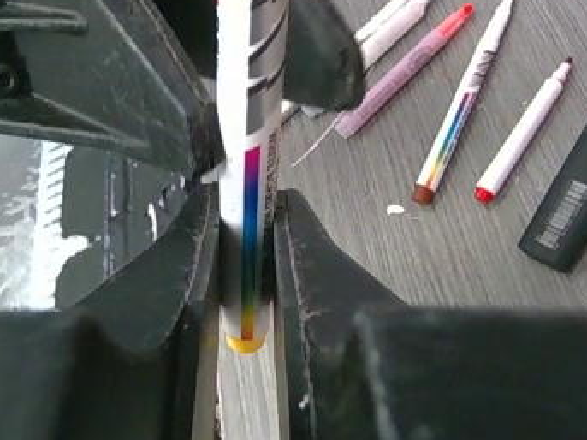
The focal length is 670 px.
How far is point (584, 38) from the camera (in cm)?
34.5
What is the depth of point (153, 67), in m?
0.11
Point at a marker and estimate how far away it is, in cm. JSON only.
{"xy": [512, 151], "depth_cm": 32.6}
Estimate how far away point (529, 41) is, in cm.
36.0
